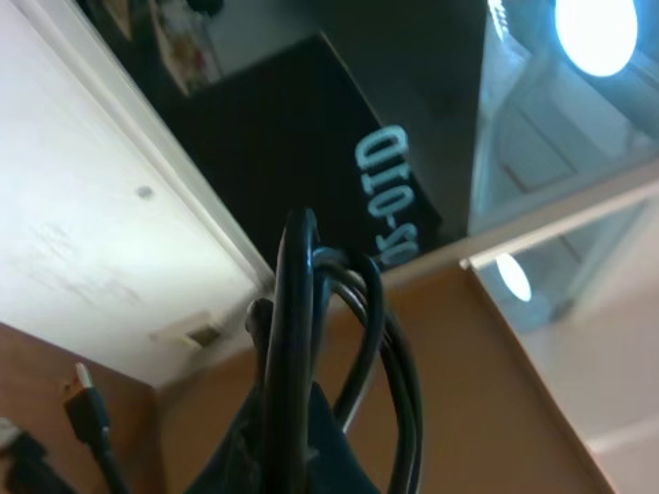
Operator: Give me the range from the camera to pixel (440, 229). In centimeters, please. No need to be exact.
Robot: The depth is 99 cm.
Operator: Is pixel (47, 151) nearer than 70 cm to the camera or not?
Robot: Yes.
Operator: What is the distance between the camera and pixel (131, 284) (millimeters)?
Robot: Pixel (131, 284) sits about 695 mm away.
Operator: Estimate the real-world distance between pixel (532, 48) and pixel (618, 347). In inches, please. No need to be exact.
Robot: About 65 in, straight-line.
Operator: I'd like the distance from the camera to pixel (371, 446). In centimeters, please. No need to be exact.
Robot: Around 89 cm.
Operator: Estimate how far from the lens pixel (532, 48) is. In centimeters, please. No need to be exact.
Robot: Close to 66 cm.
